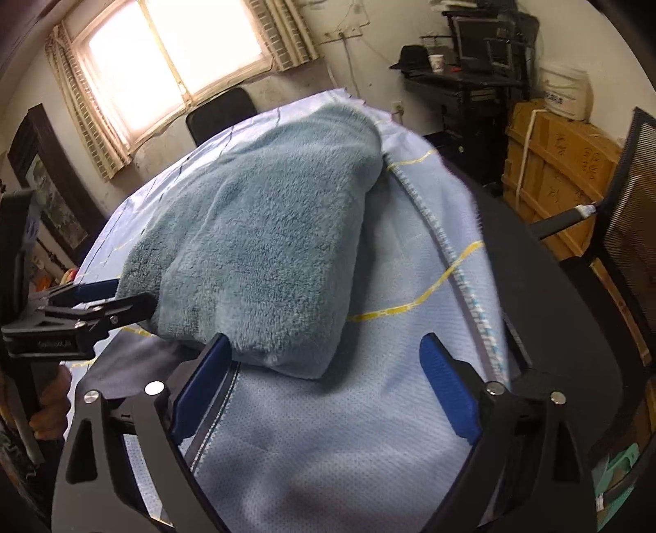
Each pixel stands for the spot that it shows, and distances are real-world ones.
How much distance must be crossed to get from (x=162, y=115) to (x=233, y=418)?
5.968ft

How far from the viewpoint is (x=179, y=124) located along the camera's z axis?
47.63 inches

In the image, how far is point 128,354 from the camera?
167mm

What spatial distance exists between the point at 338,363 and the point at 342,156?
0.471 feet

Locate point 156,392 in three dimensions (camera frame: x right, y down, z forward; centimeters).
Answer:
(-5.4, 4.0, 6.0)

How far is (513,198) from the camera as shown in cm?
101.6

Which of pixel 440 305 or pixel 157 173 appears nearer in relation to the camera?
pixel 440 305

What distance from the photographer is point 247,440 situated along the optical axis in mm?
115

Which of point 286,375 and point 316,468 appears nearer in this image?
point 316,468

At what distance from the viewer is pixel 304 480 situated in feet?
0.31

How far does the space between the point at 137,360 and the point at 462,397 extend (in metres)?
0.23

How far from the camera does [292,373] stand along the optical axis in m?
0.13

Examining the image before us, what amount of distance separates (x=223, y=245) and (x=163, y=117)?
1753 mm

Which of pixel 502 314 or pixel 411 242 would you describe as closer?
pixel 502 314

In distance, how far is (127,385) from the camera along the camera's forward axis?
13.5cm

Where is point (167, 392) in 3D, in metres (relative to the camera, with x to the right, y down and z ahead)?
(-0.051, 0.040, 0.063)

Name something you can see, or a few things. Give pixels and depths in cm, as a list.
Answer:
- cloth (369,430): 11.1 cm
- garment (267,245): 12.6 cm

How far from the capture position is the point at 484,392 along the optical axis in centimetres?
6.3
